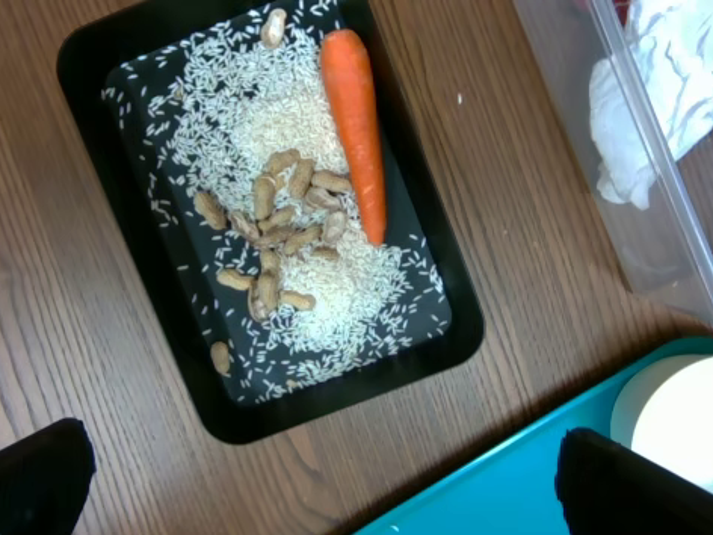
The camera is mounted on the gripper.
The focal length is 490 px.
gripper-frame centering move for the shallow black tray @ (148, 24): Left: 11 centimeters, up: 8 centimeters
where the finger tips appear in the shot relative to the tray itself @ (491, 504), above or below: Above
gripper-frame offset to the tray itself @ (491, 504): Right: 12 centimeters, down: 23 centimeters, forward: 17 centimeters
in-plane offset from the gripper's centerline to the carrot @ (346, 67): Right: 1 centimeter, up: 5 centimeters
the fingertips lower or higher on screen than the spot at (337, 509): Higher
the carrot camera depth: 30 centimeters
